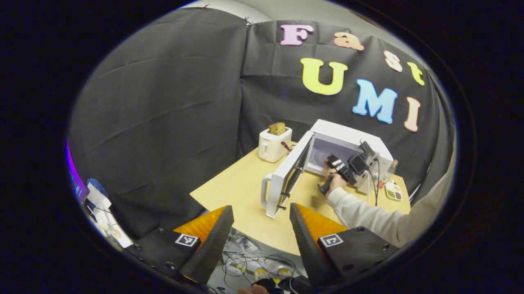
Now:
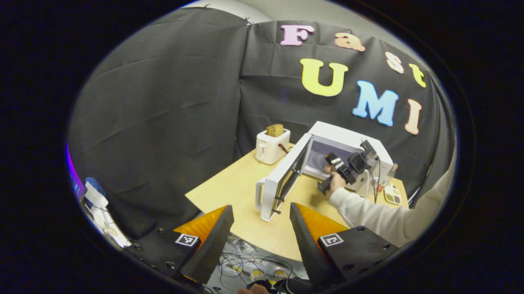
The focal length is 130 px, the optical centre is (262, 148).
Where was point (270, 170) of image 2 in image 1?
[273, 168]
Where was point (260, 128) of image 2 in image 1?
[262, 127]
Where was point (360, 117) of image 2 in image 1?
[359, 115]
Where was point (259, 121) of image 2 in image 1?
[261, 119]
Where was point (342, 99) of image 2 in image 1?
[342, 97]
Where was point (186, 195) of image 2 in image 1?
[191, 194]
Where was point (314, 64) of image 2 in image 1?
[314, 63]
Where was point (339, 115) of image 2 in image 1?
[340, 113]
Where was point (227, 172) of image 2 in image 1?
[231, 170]
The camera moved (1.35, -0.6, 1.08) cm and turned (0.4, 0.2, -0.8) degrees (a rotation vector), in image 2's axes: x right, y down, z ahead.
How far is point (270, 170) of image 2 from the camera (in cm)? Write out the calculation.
In image 1: (273, 168)
Lens distortion: small
Without the rotation = (273, 168) rotated by (-0.4, -0.2, 0.8) degrees = (272, 169)
Disparity in x = 272 - 270 = 2 px, too small to triangulate
Depth ≈ 70.3 cm
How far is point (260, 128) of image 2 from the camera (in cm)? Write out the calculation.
In image 1: (262, 127)
Lens distortion: small
Without the rotation = (262, 127) rotated by (-0.4, -0.2, 0.8) degrees = (262, 128)
Disparity in x = 262 - 260 = 2 px, too small to triangulate
Depth ≈ 111.0 cm
